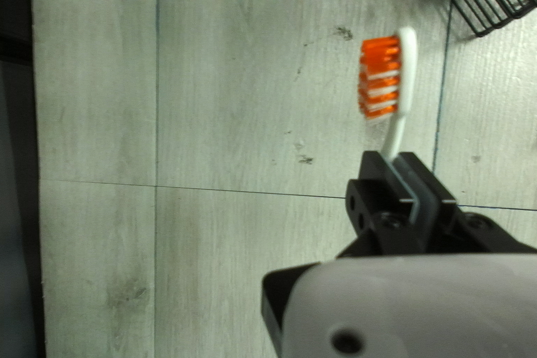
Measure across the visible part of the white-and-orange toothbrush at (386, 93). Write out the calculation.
Physical span ≈ 1.8 cm
Edges: (358, 91), (412, 95)
Apparent span = sqrt((412 - 358)^2 + (95 - 91)^2) = 54 px
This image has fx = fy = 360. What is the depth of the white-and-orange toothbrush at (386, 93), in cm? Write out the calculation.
Depth = focal length * physical span / apparent span = 360 * 1.8 / 54 = 12.0 cm
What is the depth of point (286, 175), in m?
0.40
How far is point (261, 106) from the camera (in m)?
0.40
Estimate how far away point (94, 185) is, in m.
0.44
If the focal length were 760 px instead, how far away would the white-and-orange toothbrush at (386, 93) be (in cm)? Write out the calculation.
Depth = focal length * physical span / apparent span = 760 * 1.8 / 54 = 25.3 cm
